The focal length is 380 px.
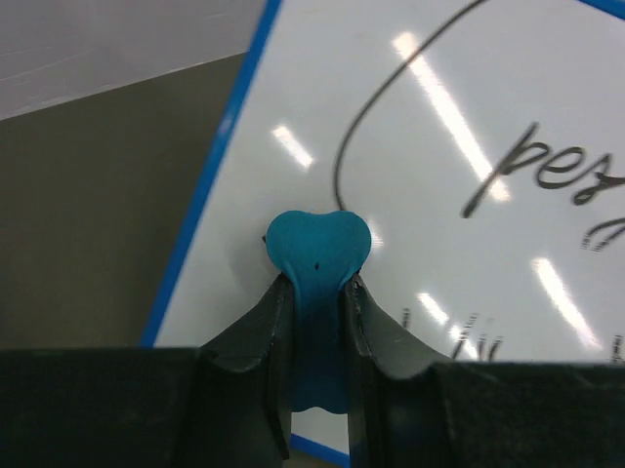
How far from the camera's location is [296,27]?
0.150 metres

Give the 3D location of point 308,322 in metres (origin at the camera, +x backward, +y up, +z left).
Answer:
(-0.127, -0.029, 0.003)

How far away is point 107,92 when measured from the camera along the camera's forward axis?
0.246 metres

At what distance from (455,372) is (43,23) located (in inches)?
10.77

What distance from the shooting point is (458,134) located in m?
0.154

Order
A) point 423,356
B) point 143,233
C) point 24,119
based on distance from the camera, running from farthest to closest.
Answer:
1. point 24,119
2. point 143,233
3. point 423,356

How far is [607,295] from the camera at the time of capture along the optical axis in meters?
0.158

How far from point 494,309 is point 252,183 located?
11.5 cm

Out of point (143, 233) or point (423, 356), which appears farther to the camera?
point (143, 233)

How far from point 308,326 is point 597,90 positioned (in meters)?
0.146

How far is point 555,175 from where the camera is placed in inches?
6.07

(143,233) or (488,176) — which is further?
(143,233)

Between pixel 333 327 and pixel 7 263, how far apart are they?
0.174 m

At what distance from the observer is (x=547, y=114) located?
0.498 feet

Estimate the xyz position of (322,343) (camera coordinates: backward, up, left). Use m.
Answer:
(-0.127, -0.036, -0.002)

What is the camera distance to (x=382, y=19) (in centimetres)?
14.9

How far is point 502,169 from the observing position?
0.155 meters
